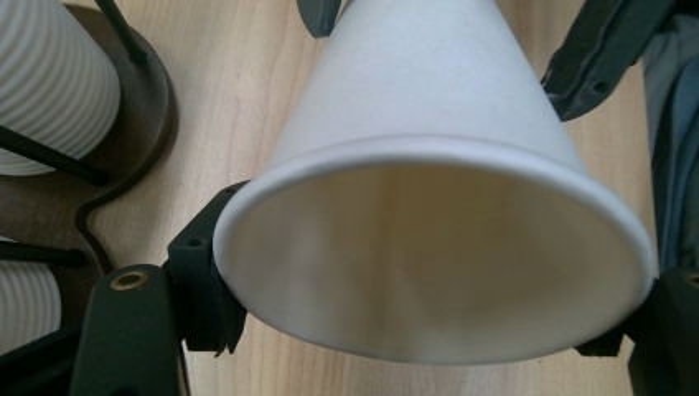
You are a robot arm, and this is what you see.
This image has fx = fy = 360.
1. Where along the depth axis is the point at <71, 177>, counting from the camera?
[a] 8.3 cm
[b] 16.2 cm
b
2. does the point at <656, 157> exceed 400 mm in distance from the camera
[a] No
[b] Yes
a
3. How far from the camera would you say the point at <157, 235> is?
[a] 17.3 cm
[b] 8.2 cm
a
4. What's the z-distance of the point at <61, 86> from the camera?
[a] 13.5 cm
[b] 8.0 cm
a
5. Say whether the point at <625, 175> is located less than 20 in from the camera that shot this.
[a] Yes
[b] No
a
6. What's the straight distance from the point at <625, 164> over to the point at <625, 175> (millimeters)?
8 mm
